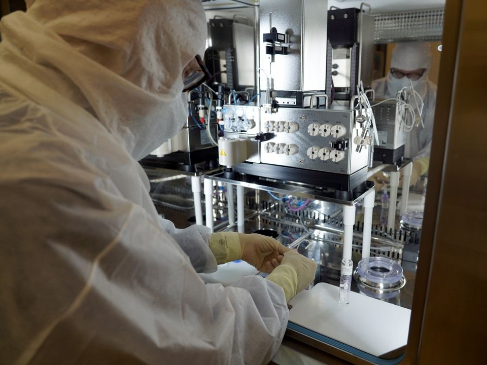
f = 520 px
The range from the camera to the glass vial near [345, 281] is 1.2m.
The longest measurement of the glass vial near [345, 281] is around 0.1m.
